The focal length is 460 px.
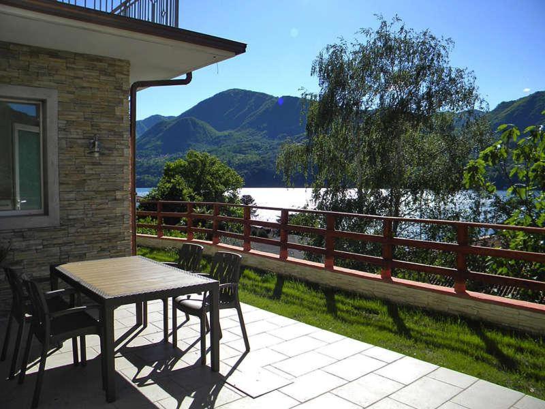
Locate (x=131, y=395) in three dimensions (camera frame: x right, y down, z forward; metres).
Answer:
(-0.97, 1.32, 3.19)

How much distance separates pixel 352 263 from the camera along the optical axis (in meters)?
10.6

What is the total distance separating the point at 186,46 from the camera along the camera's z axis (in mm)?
4953

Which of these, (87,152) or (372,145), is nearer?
(87,152)

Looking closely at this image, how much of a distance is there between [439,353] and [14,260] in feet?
14.6

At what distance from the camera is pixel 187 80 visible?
6621mm

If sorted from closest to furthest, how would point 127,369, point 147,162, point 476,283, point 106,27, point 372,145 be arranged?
point 127,369, point 106,27, point 476,283, point 372,145, point 147,162

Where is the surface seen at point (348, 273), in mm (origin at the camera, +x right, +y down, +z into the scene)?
(1001, 911, 6098)

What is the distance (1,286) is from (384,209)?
11735 mm

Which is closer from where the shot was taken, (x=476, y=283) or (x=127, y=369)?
(x=127, y=369)

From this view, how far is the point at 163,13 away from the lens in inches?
211

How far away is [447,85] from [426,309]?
37.8 ft

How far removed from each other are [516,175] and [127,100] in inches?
211

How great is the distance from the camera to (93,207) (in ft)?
18.4

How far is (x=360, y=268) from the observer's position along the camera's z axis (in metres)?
10.4

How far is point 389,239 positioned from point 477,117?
1108 centimetres

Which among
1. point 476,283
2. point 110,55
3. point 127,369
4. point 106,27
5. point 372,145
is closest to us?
point 127,369

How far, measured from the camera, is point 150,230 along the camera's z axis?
1238cm

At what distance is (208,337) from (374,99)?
1253cm

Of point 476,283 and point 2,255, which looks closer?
point 2,255

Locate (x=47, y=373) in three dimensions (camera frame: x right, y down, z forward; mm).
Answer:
(-1727, 1293, 3549)

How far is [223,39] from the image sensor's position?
16.5ft

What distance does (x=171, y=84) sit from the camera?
689 cm
